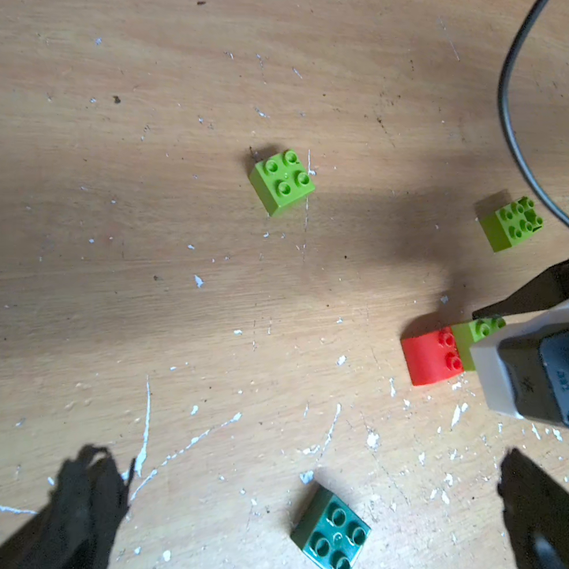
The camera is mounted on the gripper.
Operator: Would nudging the lime green lego brick located at (281,182) leftward in the camera's view give it more room from the red plastic brick located at (431,352)? Answer in JSON.
Robot: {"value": "yes"}
Operator: If the photo were mistakenly rotated 180 degrees and then flipped left-to-right, which side of centre would the red plastic brick located at (431,352) be on, right or left? Answer in JSON.
Robot: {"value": "right"}
Operator: If objects were handed over in order from the top of the image to the bottom, which of the red plastic brick located at (431,352) or the lime green lego brick located at (281,182) would be handed over last? Answer in JSON.
Robot: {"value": "the red plastic brick"}
Operator: Sweeping upward from the bottom border of the picture, would the red plastic brick located at (431,352) be reached before the lime green lego brick located at (281,182)? Answer in JSON.
Robot: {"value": "yes"}
